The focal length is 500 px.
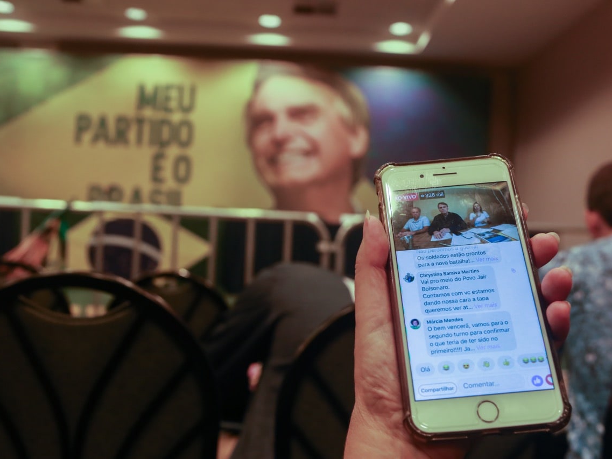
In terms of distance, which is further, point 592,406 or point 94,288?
point 592,406

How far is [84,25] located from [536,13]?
376cm

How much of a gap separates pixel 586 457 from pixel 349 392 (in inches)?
40.9

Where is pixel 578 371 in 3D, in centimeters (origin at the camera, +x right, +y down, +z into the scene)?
(87, 45, 160)

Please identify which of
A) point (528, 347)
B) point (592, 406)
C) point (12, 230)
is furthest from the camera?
point (12, 230)

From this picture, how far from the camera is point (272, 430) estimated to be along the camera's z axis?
0.97 metres

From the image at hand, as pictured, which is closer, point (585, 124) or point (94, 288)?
point (94, 288)

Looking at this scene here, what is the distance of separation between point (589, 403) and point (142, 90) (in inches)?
171

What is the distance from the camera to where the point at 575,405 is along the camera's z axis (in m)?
1.57

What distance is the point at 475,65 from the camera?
187 inches

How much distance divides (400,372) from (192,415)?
45 centimetres

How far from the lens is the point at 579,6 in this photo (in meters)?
3.61

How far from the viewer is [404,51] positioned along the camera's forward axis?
456 centimetres

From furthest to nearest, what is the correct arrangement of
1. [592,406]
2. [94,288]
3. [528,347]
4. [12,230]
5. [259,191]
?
[259,191]
[12,230]
[592,406]
[94,288]
[528,347]

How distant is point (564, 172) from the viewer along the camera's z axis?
4062 millimetres

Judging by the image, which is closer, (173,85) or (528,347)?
(528,347)

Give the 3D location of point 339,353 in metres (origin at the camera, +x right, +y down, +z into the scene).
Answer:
(0.06, 0.21, 0.85)

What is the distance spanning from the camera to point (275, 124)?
456cm

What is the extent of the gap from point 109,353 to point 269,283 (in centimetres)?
56

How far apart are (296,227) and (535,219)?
2.79m

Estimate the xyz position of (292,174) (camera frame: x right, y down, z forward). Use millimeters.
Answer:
(-120, -498, 4514)

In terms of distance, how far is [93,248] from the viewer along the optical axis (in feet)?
10.6

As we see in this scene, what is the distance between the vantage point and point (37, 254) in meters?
2.09
